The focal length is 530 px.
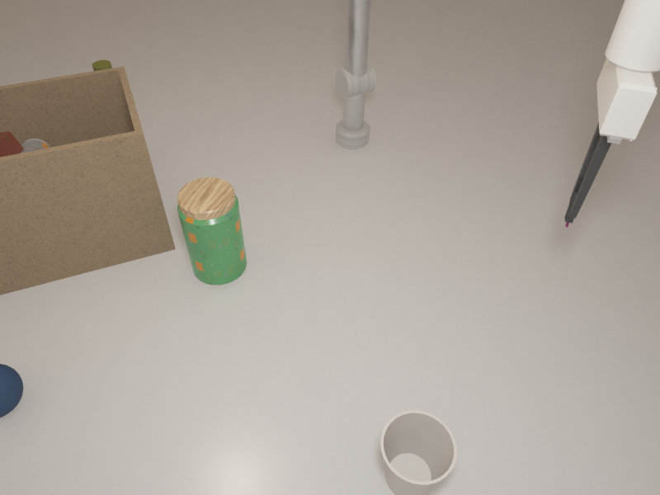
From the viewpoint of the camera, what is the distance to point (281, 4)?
1566mm

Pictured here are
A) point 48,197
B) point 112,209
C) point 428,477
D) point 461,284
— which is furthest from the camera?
point 461,284

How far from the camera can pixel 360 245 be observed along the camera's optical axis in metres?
0.866

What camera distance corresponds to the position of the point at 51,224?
2.411 ft

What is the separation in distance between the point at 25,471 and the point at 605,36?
1.621 meters

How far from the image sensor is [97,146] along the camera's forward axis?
0.683 meters

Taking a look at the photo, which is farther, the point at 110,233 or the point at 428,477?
the point at 110,233

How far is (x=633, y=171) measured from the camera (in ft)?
3.341

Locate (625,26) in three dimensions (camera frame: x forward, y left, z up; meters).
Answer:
(0.451, -0.253, 0.189)

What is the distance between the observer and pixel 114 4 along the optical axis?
154.7cm

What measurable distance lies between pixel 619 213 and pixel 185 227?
2.438 ft

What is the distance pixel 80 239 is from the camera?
770 millimetres

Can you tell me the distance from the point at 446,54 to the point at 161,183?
0.814 metres

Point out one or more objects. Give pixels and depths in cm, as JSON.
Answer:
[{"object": "jar", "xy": [212, 230], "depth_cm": 71.4}]

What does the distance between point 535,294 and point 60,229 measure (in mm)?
701

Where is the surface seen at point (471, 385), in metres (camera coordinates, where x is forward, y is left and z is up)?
(0.688, -0.185, -0.181)

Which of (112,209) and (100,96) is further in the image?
(100,96)

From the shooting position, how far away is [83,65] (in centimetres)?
128.3
